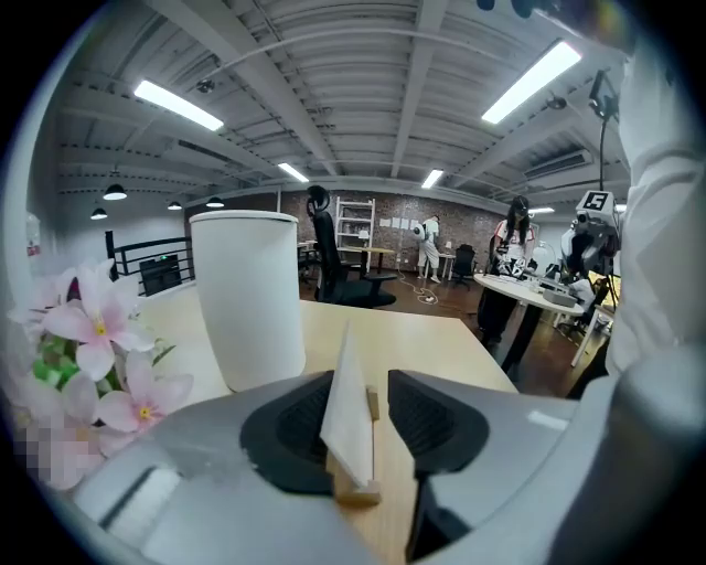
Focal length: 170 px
Pixel column 303, row 296 or pixel column 289, row 180, which one's closer?
Answer: Pixel column 303, row 296
How far from the camera would you say pixel column 447, row 148 is? I need it in feet.
Answer: 7.8 feet
Distance to pixel column 400, row 216 exceeds distance to pixel column 375, row 139 by how much? I need it in feet.
Answer: 6.2 feet
Let me know the depth of pixel column 427, row 189. I need it in feet.
Answer: 13.0 feet
Tell me the distance from the viewpoint to pixel column 404, row 212. I need it in feet.
Answer: 14.4 feet
Can you estimate how far pixel column 427, row 189 is from pixel column 400, row 216? I need it in feet.
Answer: 3.5 feet
In three-dimensional space, how far apart are pixel column 375, row 139 and pixel column 447, row 148? I need it in feet.
Answer: 4.5 feet
